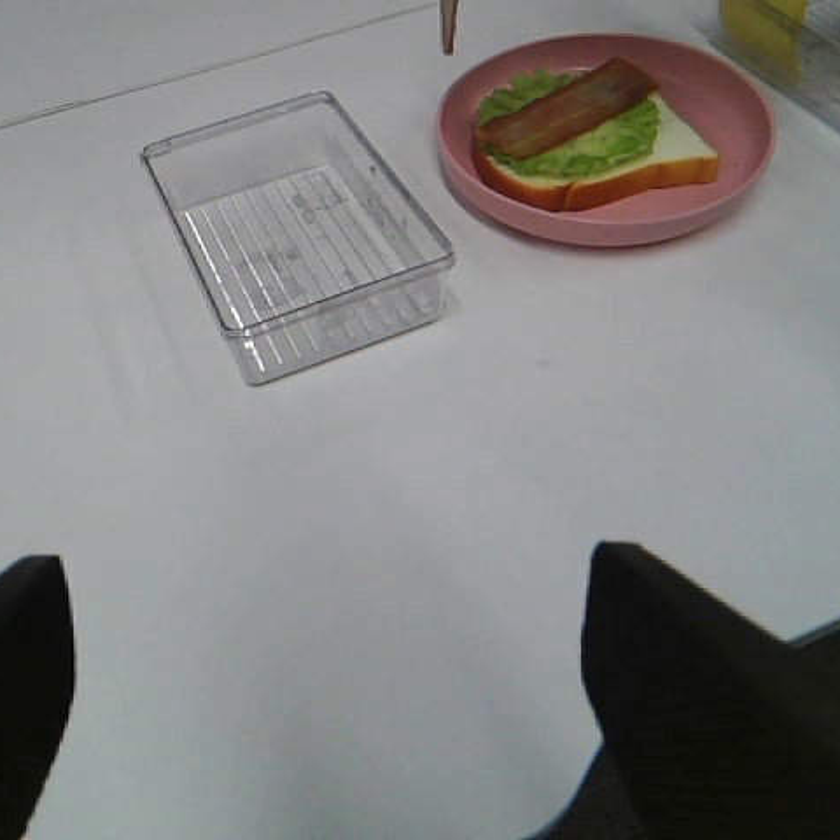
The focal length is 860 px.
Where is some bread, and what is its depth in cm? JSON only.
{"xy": [681, 158], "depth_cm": 53.4}
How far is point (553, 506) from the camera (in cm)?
41.0
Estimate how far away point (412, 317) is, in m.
0.488
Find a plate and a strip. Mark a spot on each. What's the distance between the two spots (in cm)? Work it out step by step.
Plate: pixel (704, 88), depth ≈ 58.9 cm
Strip: pixel (615, 86), depth ≈ 57.2 cm
Difference in the image plane ≈ 6.6 cm
Depth difference = 58.9 - 57.2 = 1.7 cm
Distance = √(difference in the image plane² + depth difference²) = √(6.6² + 1.7²) = 6.8 cm
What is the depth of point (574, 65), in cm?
62.7
